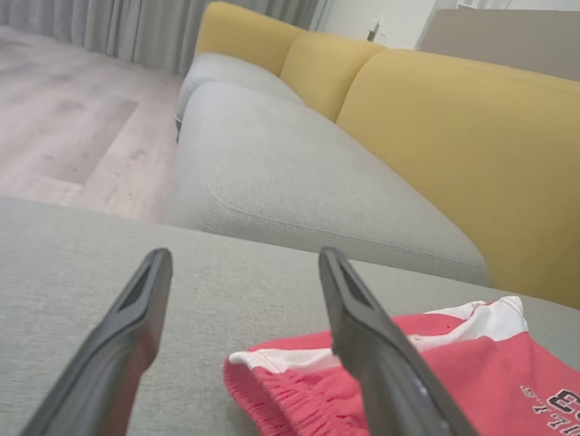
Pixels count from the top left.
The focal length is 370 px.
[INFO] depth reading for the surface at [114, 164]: 1.30 metres
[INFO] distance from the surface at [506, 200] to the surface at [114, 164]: 1.19 metres
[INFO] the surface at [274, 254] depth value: 0.38 metres
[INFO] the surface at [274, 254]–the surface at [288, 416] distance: 0.23 metres
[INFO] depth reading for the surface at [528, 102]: 0.81 metres
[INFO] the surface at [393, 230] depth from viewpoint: 0.65 metres
